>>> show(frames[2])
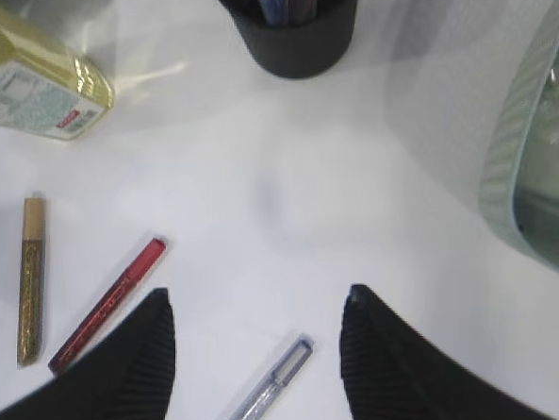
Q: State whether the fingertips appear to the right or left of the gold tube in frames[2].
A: Right
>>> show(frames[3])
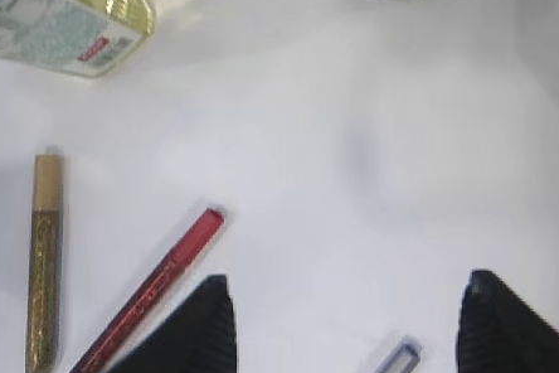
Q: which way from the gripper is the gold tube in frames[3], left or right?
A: Left
